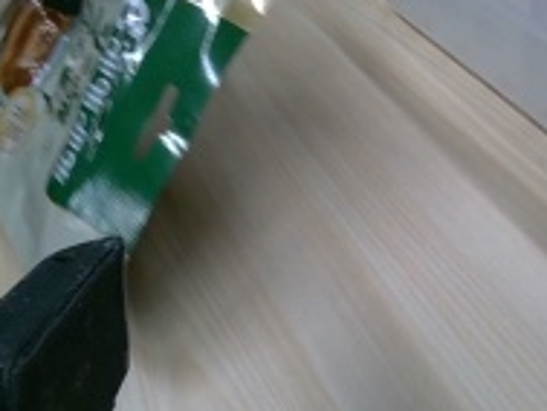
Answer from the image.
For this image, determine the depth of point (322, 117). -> From where the picture was taken, point (322, 117) is about 25.3 centimeters away.
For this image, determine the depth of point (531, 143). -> From where the picture was taken, point (531, 143) is about 21.4 centimeters away.
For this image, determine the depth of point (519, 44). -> From where the picture was taken, point (519, 44) is about 18.5 centimeters away.
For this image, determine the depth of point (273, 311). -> From where the picture was taken, point (273, 311) is about 20.3 centimeters away.
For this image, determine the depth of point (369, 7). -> From where the picture was taken, point (369, 7) is about 28.9 centimeters away.
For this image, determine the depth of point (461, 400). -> From where the picture was taken, point (461, 400) is about 16.7 centimeters away.
